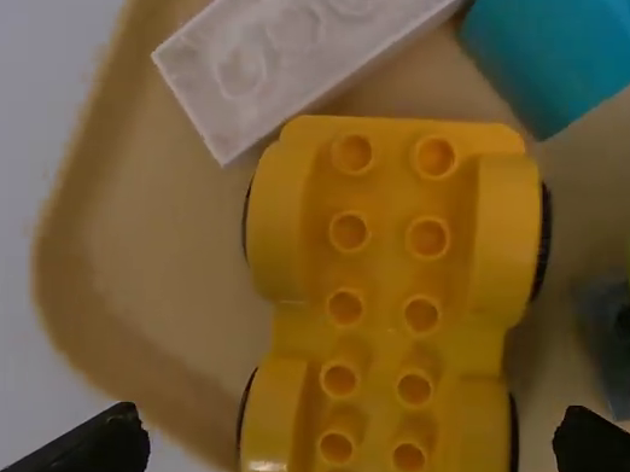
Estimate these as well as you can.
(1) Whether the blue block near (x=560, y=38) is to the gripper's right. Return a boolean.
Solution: True
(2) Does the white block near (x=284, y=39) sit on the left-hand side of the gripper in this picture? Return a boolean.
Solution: True
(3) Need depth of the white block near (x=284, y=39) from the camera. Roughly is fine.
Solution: Roughly 0.11 m.
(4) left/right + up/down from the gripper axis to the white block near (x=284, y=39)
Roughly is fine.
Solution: 0.02 m to the left; 0.07 m up.
